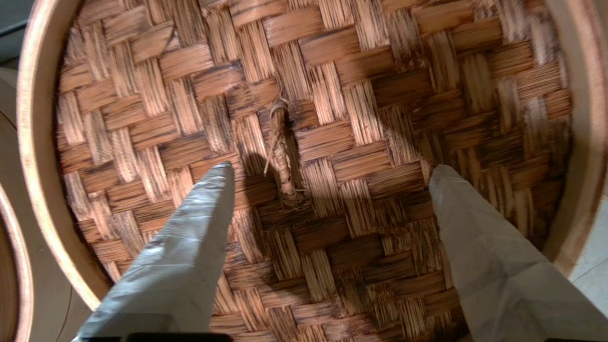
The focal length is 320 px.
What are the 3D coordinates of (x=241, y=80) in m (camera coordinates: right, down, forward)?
(-0.029, -0.042, 0.152)

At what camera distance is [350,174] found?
0.152 m

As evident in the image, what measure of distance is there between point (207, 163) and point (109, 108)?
0.191 feet

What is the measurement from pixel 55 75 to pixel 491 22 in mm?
210

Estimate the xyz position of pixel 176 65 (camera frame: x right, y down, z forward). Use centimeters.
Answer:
(-6.1, -5.0, 15.6)

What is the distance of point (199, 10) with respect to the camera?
0.152m

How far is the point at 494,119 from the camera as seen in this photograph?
14.7cm

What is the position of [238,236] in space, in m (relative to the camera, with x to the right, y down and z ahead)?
(-0.033, 0.033, 0.163)

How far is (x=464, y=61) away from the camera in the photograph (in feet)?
0.474

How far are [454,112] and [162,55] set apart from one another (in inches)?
5.47

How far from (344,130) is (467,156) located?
0.189 ft

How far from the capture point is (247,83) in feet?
0.497

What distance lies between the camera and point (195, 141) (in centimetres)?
16.0

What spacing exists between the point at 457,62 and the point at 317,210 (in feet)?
0.303

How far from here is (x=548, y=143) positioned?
5.88 inches

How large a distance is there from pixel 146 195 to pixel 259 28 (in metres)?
0.101

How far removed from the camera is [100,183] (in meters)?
0.172

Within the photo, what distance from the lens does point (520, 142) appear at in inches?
5.86
